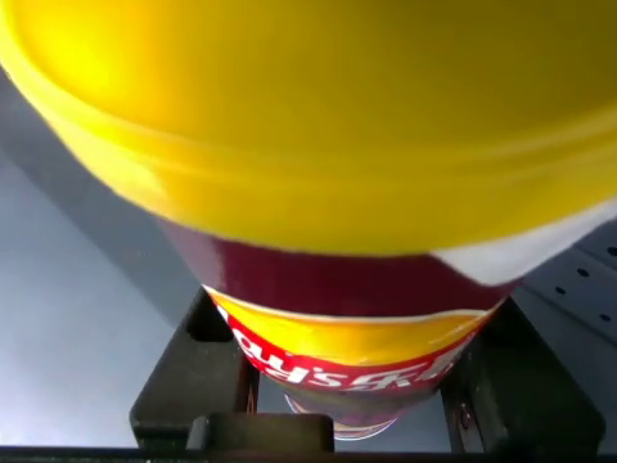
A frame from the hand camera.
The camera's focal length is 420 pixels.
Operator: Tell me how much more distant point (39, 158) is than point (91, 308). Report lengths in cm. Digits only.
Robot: 6.6
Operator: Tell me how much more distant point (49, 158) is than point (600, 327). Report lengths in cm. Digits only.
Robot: 8.7
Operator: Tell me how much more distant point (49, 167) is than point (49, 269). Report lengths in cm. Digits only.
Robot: 4.7
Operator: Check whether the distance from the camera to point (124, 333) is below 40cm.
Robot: Yes.
